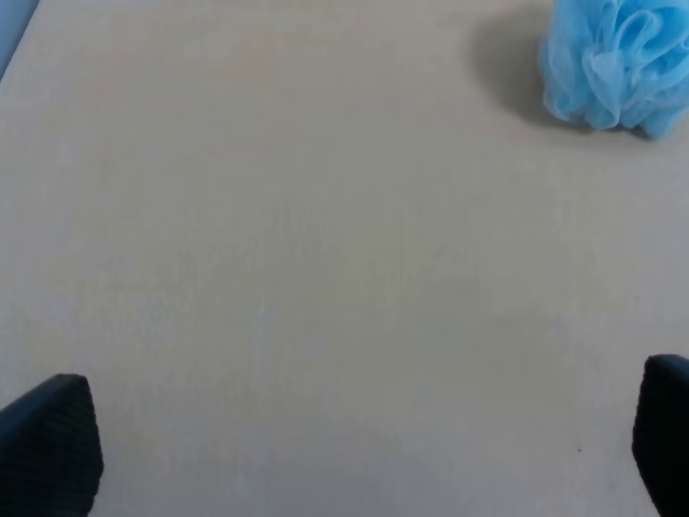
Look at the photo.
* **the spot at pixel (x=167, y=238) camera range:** 42.6 cm
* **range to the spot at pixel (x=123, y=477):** 34.6 cm
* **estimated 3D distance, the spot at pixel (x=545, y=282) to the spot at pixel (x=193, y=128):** 26.8 cm
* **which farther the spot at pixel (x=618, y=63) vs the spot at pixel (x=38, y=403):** the spot at pixel (x=618, y=63)
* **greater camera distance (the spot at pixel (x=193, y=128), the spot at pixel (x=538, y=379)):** the spot at pixel (x=193, y=128)
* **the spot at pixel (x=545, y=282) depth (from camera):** 42.4 cm
